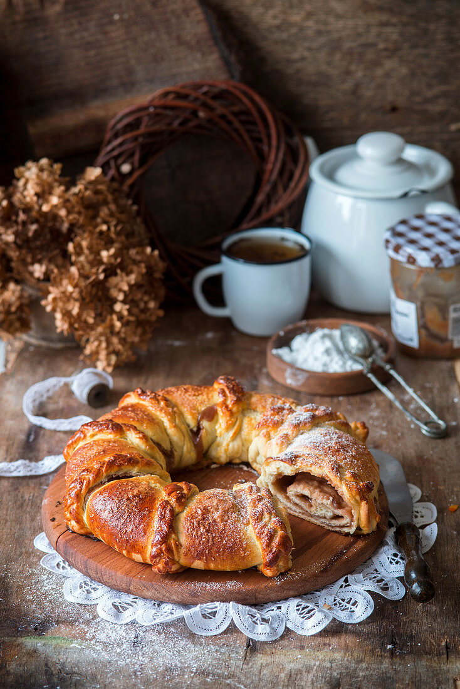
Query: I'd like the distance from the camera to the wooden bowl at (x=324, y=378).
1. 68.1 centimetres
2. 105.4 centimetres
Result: 2.
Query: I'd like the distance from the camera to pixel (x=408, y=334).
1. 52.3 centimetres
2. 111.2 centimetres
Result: 2.
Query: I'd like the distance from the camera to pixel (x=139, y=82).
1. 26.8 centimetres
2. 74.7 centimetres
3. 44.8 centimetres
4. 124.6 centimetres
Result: 4.
